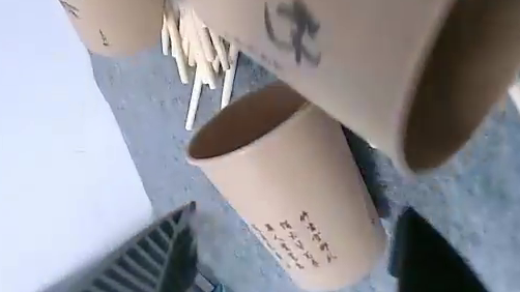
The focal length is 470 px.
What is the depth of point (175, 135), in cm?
42.3
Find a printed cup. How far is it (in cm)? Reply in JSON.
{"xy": [291, 198], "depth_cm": 19.7}
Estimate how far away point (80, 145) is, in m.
0.53
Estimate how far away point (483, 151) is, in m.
0.18
